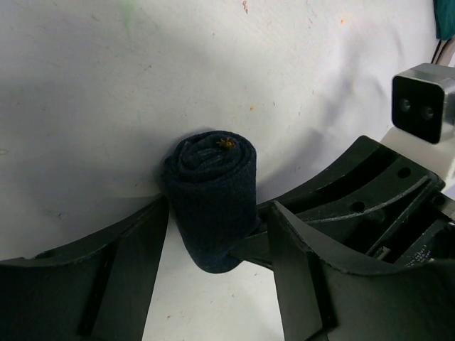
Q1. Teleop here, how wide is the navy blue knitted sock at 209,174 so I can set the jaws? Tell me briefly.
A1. 1.8 inches wide.

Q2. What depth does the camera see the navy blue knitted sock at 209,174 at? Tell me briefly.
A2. Looks like 5.4 inches.

